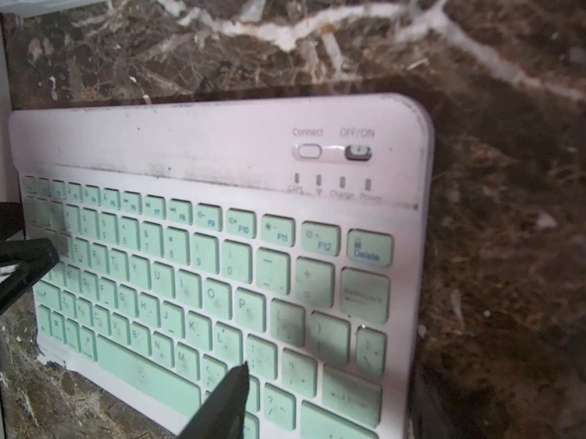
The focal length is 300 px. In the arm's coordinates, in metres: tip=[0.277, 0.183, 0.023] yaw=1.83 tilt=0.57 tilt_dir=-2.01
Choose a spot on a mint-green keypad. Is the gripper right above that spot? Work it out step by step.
Mint-green keypad: at (273, 262)
Spot straight below the gripper: (332, 375)
Offset right in the image: about -0.022 m
Offset up in the image: about 0.032 m
Image right, in the arm's axes = (cos(yaw), sin(yaw)) = (cos(1.83), sin(1.83)) = (-0.256, 0.967)
Image up, in the arm's axes = (-sin(yaw), cos(yaw)) = (-0.967, -0.256)
Move = offset right * image right + offset up * image up = -0.022 * (-0.256, 0.967) + 0.032 * (-0.967, -0.256) = (-0.025, -0.029) m
Target = tip + move = (0.277, 0.183) + (-0.025, -0.029) = (0.252, 0.154) m
Distance to move = sqrt((-0.025)^2 + (-0.029)^2) = 0.038 m
Lined up (within 0.02 m)? 0.038 >= 0.02, so no
